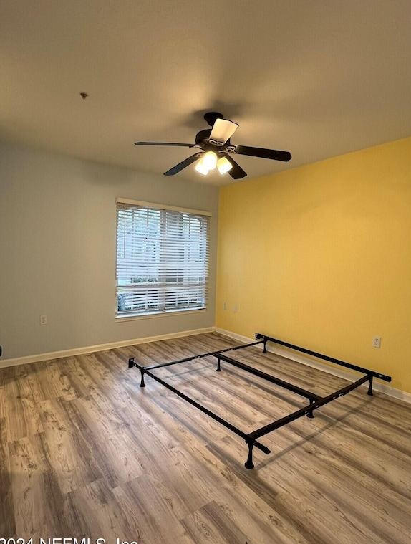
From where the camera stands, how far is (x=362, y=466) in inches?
71.3

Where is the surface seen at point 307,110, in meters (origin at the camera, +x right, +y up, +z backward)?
(0.81, 1.28, -2.21)

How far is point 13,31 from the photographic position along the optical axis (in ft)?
5.00

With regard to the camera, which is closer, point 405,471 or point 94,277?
point 405,471

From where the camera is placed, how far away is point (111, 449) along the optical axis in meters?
1.93

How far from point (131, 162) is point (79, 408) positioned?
9.30 feet

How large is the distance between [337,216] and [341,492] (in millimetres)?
2609

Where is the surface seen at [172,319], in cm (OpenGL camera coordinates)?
(-52, -75, -451)

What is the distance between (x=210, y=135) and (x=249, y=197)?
2.31 metres

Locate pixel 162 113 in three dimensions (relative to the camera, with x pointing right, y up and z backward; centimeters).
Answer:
(-35, 133, -235)

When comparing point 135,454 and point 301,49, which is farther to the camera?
point 135,454

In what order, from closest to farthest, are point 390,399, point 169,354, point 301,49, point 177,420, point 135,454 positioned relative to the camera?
point 301,49
point 135,454
point 177,420
point 390,399
point 169,354

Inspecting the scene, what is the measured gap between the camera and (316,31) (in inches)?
56.5

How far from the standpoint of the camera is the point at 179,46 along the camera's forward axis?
1.58 meters

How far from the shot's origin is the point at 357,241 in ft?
10.0

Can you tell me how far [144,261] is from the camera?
164 inches

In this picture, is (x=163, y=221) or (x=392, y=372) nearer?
(x=392, y=372)

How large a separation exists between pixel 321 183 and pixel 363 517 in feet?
10.1

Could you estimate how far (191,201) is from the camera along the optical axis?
4551 millimetres

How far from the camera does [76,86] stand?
2.01 metres

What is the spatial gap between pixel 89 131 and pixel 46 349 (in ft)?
8.35

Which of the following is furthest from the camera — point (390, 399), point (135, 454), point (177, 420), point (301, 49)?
point (390, 399)

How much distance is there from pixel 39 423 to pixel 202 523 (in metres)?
1.49
